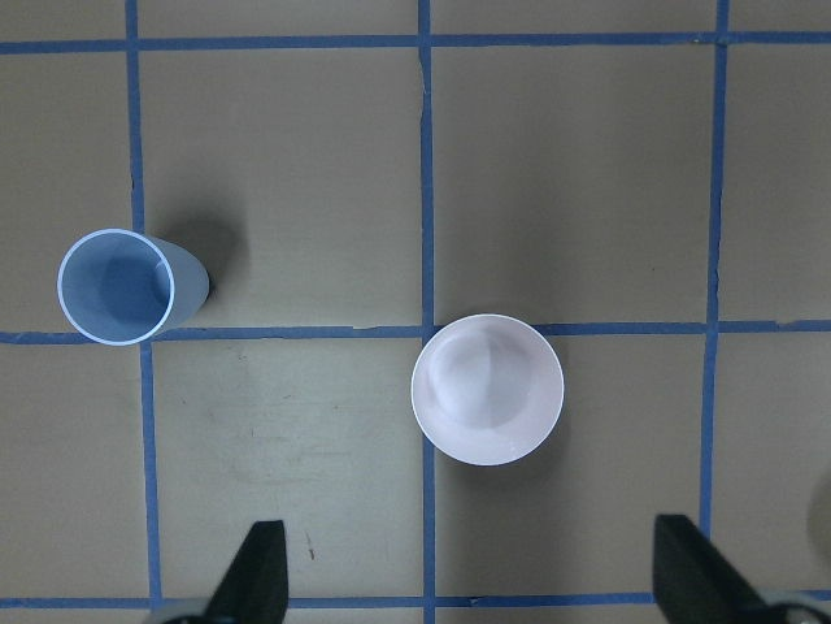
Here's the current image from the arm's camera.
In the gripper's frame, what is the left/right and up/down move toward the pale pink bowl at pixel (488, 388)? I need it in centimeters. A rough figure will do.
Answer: 4 centimeters right, 4 centimeters down
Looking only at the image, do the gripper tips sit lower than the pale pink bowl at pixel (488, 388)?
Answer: yes
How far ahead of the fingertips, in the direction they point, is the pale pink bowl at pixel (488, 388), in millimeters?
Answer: 346 millimeters
